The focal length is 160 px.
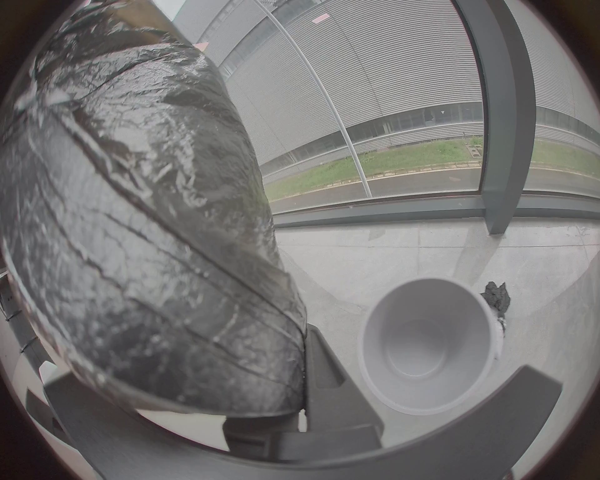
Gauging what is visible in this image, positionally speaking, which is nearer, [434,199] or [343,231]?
[434,199]

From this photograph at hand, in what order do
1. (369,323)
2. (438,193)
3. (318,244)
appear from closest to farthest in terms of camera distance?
(369,323) → (438,193) → (318,244)

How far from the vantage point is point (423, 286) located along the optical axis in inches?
9.65

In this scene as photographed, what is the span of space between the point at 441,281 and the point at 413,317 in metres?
0.169

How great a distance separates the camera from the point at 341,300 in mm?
523

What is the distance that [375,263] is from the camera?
53.0 centimetres

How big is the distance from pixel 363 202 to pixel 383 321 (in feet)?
1.692

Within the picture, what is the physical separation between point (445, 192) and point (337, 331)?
2.037ft

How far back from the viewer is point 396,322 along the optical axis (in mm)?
330

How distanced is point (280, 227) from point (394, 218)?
61.5cm

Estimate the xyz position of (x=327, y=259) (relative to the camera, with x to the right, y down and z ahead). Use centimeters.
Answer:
(11.4, 7.5, 64.8)

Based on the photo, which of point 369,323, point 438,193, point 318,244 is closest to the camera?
point 369,323

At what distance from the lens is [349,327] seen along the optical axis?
45.6 cm

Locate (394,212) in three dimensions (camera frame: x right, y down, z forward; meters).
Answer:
(0.357, -0.105, 0.549)

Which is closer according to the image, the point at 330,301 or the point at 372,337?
the point at 372,337

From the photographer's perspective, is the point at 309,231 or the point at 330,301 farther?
the point at 309,231

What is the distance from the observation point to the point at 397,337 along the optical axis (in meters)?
0.345

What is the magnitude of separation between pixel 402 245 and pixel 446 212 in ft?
0.665

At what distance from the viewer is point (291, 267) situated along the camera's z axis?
2.399 feet

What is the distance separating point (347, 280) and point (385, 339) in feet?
0.806

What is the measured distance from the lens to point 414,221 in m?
0.523

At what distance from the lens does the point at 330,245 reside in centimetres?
68.5

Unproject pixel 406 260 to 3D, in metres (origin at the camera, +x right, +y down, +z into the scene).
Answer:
(0.350, 0.065, 0.472)
